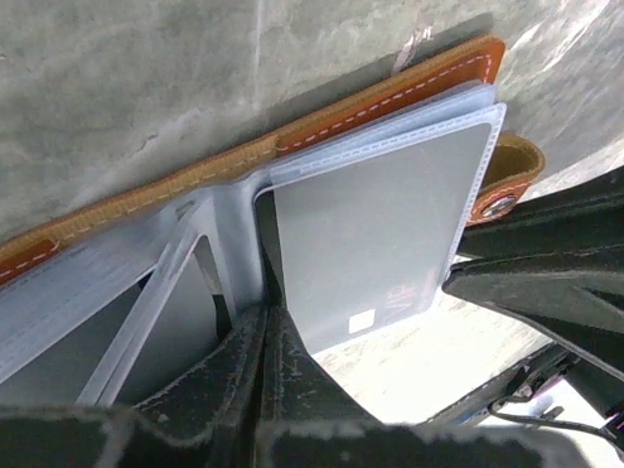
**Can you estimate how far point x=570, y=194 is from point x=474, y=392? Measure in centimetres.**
31.2 centimetres

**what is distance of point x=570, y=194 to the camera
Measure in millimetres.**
163 millimetres

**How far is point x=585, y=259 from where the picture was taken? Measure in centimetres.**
14.8 centimetres

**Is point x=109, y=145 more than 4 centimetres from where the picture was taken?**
yes

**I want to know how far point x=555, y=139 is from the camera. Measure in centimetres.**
18.7 centimetres

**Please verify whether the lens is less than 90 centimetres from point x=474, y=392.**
yes

